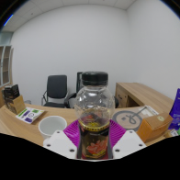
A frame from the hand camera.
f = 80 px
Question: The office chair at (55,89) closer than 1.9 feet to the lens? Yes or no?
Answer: No.

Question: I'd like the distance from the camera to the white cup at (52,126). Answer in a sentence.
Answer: The photo places the white cup at (52,126) at a depth of 0.7 feet.

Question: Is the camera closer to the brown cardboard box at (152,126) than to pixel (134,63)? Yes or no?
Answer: Yes.

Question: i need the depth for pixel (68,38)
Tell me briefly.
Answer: The camera sees pixel (68,38) at a depth of 4.2 feet.

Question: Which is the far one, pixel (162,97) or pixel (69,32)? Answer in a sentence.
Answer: In terms of distance to the camera, between pixel (162,97) and pixel (69,32) the larger belongs to pixel (69,32).

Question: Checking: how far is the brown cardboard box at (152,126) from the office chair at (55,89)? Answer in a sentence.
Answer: In the real scene, the brown cardboard box at (152,126) and the office chair at (55,89) are separated by 4.4 feet, point to point.

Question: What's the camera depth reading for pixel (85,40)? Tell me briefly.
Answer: Pixel (85,40) is at a depth of 4.3 feet.

